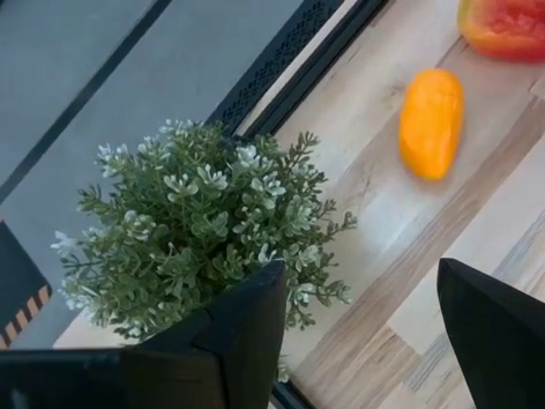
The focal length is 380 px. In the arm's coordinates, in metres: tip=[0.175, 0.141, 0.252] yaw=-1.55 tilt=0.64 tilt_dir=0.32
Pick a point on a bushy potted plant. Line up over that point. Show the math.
Bushy potted plant: at (211, 208)
Going straight down, the gripper lands at: (399, 300)
Error right in the picture ≈ -0.095 m
Error up in the picture ≈ 0.047 m
Picture right, in the arm's axes = (cos(yaw), sin(yaw)) = (cos(-1.55), sin(-1.55)) = (0.021, -1.000)
Picture up, in the arm's axes = (-sin(yaw), cos(yaw)) = (1.000, 0.021)
Move = error right × picture right + error up × picture up = -0.095 × (0.021, -1.000) + 0.047 × (1.000, 0.021) = (0.045, 0.096) m
Goal = tip + move = (0.175, 0.141) + (0.045, 0.096) = (0.220, 0.237) m
Distance to move = √(0.045² + 0.096²) = 0.106 m
Lined up before moving (within 0.02 m)? 0.106 ≥ 0.02, so no
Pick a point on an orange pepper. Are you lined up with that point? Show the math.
Orange pepper: at (432, 114)
Going straight down, the gripper lands at: (399, 300)
Error right in the picture ≈ 0.040 m
Error up in the picture ≈ 0.164 m
Picture right, in the arm's axes = (cos(yaw), sin(yaw)) = (cos(-1.55), sin(-1.55)) = (0.021, -1.000)
Picture up, in the arm's axes = (-sin(yaw), cos(yaw)) = (1.000, 0.021)
Move = error right × picture right + error up × picture up = 0.040 × (0.021, -1.000) + 0.164 × (1.000, 0.021) = (0.165, -0.037) m
Goal = tip + move = (0.175, 0.141) + (0.165, -0.037) = (0.340, 0.104) m
Distance to move = √(0.165² + (-0.037)²) = 0.169 m
Lined up (within 0.02 m)? 0.169 ≥ 0.02, so no
